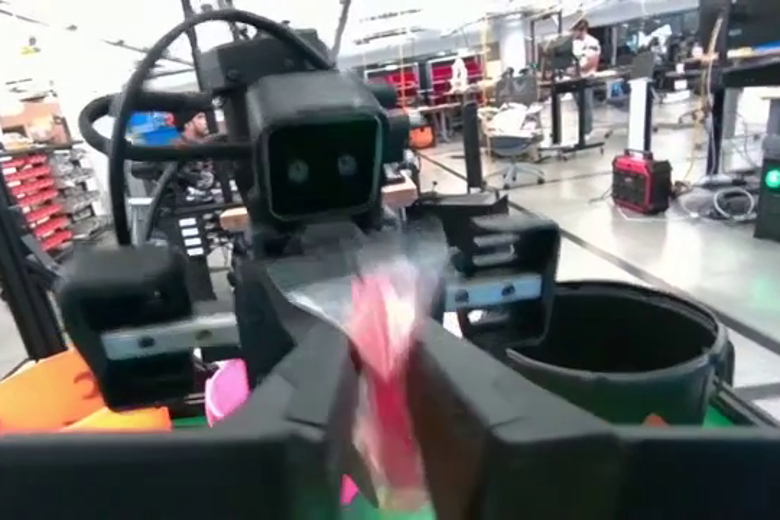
Report fingertip-to-packet at 379,354 range.
The packet at 379,354 sits 1.5 cm from the gripper's fingertips.

